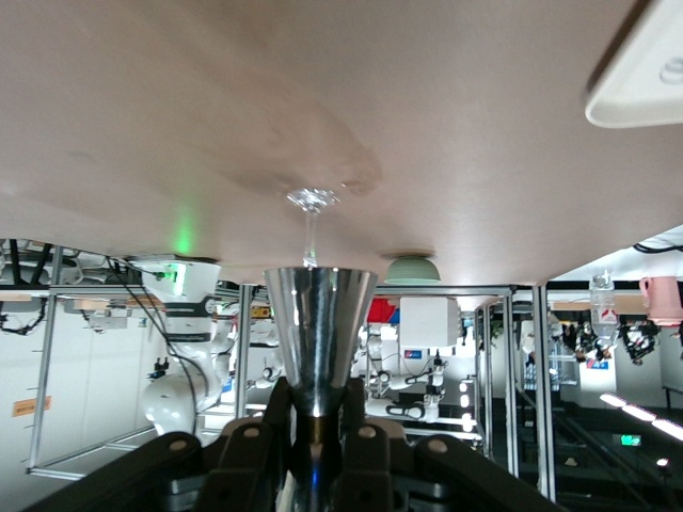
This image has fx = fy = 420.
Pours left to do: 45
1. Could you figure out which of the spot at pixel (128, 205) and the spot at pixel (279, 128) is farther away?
The spot at pixel (128, 205).
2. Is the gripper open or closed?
The gripper is closed around a shiny metal cup.
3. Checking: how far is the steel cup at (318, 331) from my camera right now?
13.9cm.
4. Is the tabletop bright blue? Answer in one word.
No
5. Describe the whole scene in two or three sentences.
The view is upside down, with a pale tabletop filling the upper part of the photo and a dark gripper holding a shiny metal cup in the centre. A clear glass foot and stem, a pale green bowl-like item, a clear bottle and a pink container are also on the table. White robot arms and metal frames are visible in the background.
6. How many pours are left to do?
45 pours
